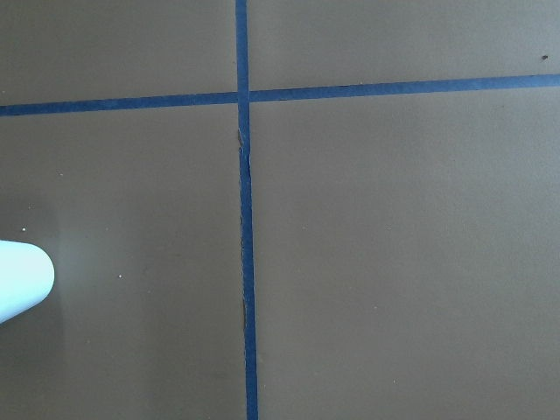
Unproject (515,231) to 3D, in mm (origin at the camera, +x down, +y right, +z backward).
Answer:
(19, 199, -343)

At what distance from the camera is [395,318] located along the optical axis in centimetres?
34.7

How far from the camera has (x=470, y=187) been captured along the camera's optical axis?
346mm

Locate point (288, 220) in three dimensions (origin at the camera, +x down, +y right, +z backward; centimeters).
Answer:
(1.1, 0.6, -35.5)

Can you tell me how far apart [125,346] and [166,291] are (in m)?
0.061

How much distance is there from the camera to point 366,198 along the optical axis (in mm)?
351

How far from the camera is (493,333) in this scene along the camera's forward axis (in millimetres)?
342

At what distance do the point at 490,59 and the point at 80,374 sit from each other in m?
0.456

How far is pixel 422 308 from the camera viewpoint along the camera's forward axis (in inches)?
13.62

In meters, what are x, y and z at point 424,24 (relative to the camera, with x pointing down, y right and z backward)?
(-0.160, 0.125, -0.352)

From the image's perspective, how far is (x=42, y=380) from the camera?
0.365 meters

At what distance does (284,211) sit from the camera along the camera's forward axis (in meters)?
0.355

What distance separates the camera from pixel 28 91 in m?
0.373

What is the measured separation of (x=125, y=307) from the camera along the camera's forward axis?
36.2 cm

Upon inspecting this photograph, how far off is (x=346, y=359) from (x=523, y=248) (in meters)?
0.177

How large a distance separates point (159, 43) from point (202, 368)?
11.56 inches

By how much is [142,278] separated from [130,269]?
0.043 ft

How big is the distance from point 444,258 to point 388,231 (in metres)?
0.052
